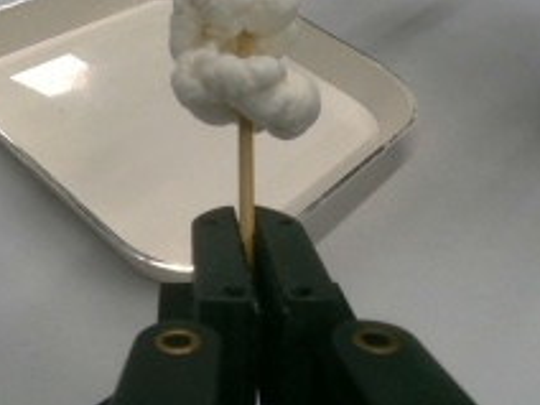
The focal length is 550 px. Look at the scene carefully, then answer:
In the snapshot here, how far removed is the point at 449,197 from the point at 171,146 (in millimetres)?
111

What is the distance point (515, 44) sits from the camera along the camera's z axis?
1.108ft

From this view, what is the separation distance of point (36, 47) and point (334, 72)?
13.2 centimetres

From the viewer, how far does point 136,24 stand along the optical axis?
0.259 m

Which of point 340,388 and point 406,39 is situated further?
point 406,39

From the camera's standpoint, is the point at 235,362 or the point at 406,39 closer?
the point at 235,362

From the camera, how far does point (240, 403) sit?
0.249ft

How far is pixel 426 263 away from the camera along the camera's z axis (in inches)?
8.04

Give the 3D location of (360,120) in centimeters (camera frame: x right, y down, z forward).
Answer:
(3.8, -3.5, 24.8)

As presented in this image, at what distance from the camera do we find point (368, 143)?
238 millimetres

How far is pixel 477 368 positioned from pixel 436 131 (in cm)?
11.7

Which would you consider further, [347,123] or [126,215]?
[347,123]

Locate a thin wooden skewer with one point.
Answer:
[248,164]

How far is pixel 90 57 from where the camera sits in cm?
23.4

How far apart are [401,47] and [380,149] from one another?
0.384 feet

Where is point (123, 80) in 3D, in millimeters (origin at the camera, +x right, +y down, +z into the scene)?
(-62, -52, 228)

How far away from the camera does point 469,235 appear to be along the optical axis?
8.64 inches

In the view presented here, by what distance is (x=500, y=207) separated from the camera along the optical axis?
0.772ft
